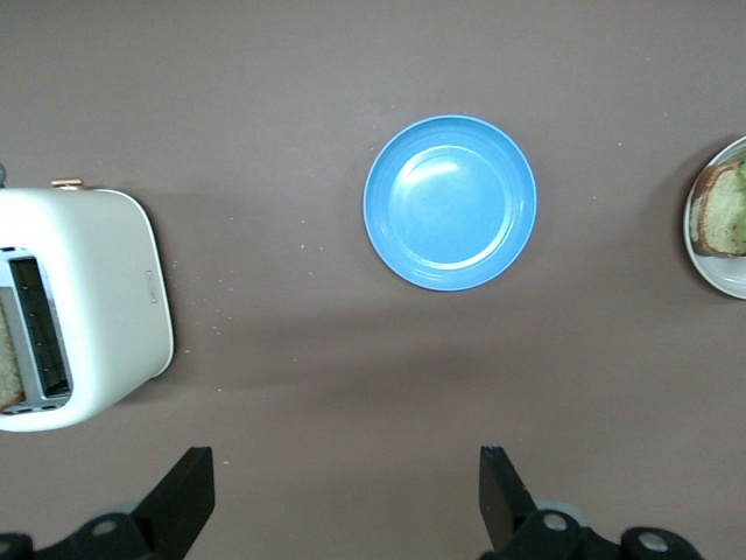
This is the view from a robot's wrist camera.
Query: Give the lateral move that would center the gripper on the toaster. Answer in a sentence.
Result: It's 25.0 cm to the left.
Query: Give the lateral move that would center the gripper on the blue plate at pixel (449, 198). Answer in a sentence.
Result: It's 9.5 cm to the right.
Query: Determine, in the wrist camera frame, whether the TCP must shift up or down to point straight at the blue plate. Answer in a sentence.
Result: Move the hand up.
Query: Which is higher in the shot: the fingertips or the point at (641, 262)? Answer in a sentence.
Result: In the shot, the point at (641, 262) appears higher than the fingertips.
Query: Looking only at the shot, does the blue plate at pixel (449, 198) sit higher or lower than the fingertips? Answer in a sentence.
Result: The blue plate at pixel (449, 198) is higher in the shot.
